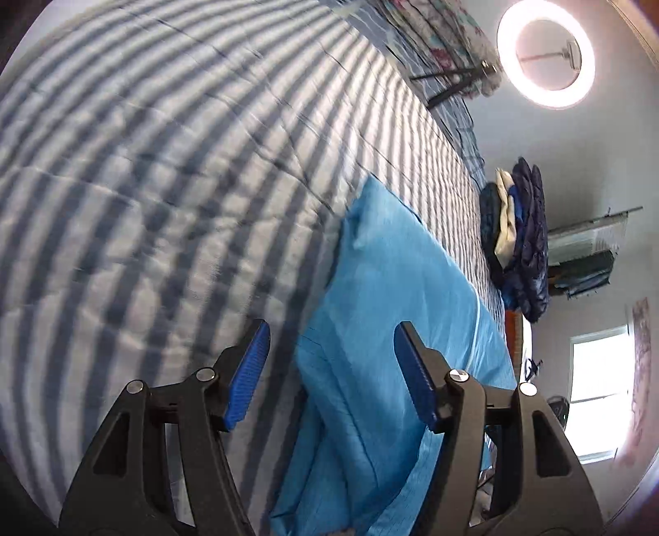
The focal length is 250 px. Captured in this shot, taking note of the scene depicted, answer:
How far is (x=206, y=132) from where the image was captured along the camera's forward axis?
125mm

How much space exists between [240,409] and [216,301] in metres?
0.063

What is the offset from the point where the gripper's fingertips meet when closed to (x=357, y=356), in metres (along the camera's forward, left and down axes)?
(0.008, -0.015, 0.019)

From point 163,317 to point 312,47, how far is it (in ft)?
1.000

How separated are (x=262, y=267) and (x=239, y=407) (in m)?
0.085

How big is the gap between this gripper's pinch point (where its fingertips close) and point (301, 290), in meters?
0.036

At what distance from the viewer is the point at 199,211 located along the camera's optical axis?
0.390ft

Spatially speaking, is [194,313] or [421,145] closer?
[194,313]

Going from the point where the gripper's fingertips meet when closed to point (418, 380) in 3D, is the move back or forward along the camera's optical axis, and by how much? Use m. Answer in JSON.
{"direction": "back", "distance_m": 0.047}

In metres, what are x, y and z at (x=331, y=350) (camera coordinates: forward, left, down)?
(0.138, 0.000, 0.050)

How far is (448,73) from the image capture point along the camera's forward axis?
0.455 meters

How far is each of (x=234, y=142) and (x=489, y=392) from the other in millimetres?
180

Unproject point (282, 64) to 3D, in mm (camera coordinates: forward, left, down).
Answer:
(179, 45, -180)

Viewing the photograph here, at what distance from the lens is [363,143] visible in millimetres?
241

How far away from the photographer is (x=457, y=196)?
0.462 m

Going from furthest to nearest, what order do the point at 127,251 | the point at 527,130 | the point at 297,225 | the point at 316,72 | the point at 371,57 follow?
the point at 527,130 → the point at 371,57 → the point at 316,72 → the point at 297,225 → the point at 127,251

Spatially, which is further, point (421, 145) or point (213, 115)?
point (421, 145)

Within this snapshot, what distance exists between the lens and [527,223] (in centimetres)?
43.7

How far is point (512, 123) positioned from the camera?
4.244ft

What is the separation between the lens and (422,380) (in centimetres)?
8.0

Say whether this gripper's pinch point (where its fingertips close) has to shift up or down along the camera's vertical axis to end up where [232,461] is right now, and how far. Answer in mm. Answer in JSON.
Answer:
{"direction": "down", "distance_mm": 76}

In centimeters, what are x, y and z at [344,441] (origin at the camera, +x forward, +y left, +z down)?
(12.0, -0.8, 10.4)

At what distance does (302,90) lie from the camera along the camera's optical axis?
0.190 metres

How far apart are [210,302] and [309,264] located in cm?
6.9

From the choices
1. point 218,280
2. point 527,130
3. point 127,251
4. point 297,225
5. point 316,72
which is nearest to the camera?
point 127,251

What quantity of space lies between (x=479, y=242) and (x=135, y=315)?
2.032ft

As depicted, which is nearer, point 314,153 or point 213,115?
point 213,115
